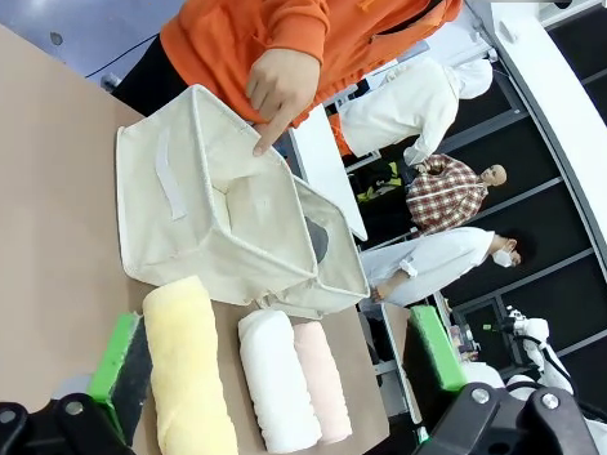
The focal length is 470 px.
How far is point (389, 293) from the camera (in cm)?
214.9
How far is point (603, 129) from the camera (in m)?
3.430
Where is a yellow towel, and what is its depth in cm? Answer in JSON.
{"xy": [196, 429], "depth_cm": 42.7}
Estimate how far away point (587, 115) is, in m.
3.529
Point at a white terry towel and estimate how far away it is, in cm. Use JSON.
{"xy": [290, 429], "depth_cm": 58.4}
